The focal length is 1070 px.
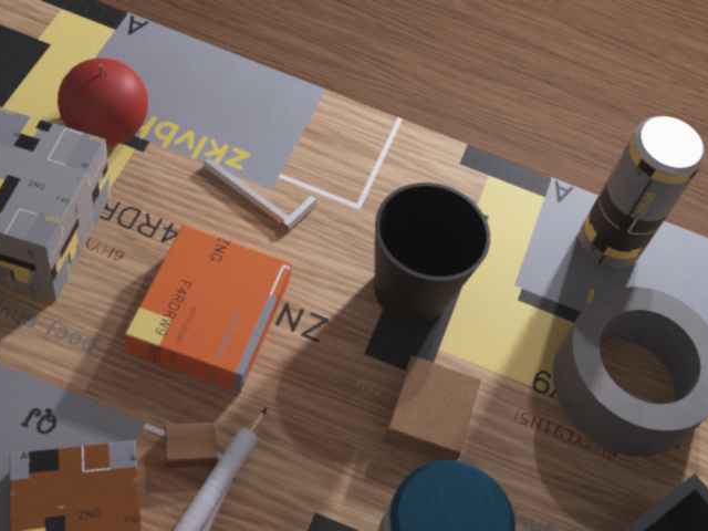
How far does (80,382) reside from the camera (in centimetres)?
74.1

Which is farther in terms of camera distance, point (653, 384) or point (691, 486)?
point (653, 384)

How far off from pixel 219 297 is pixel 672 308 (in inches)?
13.06

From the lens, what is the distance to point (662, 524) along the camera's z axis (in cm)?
74.0

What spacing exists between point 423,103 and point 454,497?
1241 millimetres

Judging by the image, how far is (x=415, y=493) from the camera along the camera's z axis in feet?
2.015

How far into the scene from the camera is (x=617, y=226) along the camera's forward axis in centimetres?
80.8

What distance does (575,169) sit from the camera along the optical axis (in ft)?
5.769

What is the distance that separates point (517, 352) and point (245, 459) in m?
0.222

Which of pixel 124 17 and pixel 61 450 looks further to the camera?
pixel 124 17

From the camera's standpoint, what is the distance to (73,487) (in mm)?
675

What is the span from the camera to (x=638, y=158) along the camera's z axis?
754 mm

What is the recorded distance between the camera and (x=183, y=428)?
71.7 cm

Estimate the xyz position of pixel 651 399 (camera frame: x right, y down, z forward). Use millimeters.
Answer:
(223, 101, 796)

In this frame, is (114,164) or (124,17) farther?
(124,17)

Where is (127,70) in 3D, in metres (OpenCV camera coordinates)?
(-0.172, -0.149, 0.820)

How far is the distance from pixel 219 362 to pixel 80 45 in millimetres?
330
